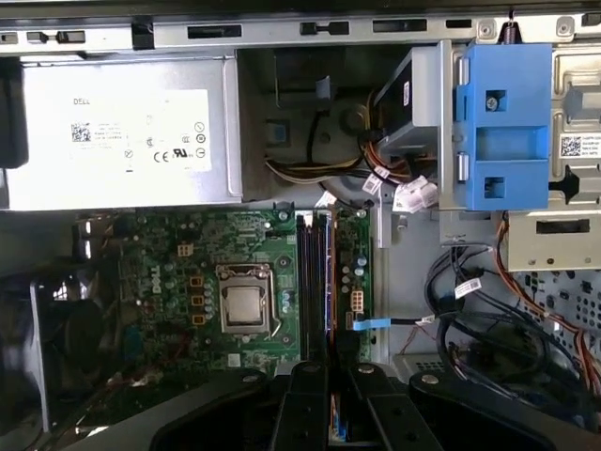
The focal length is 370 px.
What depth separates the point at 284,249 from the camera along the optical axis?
1.143 ft

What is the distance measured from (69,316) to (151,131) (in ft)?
0.449

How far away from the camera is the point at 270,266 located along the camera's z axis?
35.0 cm

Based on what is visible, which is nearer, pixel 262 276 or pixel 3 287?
pixel 3 287

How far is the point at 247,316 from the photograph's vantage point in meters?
0.349

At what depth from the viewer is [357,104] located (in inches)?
13.55

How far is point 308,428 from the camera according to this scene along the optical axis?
0.264 ft

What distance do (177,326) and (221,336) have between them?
0.143 ft

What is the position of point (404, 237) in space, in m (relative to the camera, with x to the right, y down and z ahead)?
(0.101, 0.008, 0.363)

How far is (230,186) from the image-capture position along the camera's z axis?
0.658ft

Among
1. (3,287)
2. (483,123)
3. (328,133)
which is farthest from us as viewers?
(328,133)

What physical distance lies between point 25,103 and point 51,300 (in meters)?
0.113

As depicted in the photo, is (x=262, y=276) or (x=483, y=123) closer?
(x=483, y=123)

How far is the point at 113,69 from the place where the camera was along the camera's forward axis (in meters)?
0.195

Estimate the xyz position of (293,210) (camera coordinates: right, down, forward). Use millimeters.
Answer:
(-7, -17, 345)

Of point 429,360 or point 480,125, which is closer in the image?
point 480,125

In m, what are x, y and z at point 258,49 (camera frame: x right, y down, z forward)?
(-0.022, -0.094, 0.192)

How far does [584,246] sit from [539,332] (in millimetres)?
149

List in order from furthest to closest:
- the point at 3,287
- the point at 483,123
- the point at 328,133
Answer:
the point at 328,133 → the point at 3,287 → the point at 483,123

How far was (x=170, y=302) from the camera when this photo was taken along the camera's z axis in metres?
0.347

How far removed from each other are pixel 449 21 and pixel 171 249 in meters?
0.285

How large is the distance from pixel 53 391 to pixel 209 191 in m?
0.155

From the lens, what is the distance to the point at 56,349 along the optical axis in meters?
0.226
